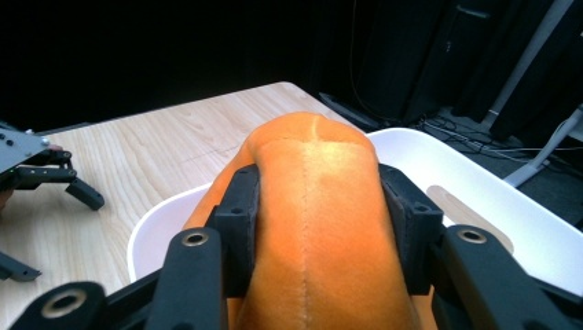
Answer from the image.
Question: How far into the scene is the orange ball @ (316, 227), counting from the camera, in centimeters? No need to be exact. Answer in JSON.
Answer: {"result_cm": 8}

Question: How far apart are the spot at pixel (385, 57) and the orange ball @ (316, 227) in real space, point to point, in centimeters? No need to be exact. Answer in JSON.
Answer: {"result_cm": 156}

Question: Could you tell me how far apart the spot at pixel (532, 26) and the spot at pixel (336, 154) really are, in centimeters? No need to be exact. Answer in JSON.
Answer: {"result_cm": 205}

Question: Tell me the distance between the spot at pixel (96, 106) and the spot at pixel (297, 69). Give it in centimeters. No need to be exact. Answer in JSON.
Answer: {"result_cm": 86}

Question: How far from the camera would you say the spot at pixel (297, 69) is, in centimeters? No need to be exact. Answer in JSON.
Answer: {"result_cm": 145}

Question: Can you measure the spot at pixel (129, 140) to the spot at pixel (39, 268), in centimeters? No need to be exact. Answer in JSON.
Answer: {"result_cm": 21}

